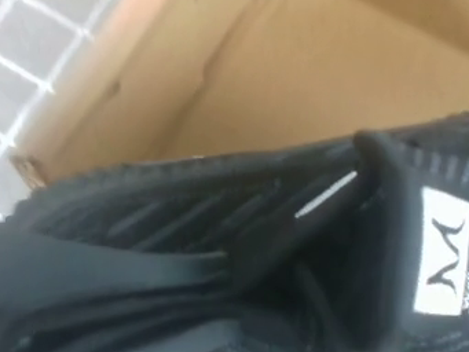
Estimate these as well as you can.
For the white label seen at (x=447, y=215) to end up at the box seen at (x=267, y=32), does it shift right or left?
left
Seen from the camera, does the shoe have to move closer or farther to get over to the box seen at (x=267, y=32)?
farther
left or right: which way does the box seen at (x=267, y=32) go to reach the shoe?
right
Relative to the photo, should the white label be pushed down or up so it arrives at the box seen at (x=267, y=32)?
up
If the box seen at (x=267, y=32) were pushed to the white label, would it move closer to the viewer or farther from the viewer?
closer
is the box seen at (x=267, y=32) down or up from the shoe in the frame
up
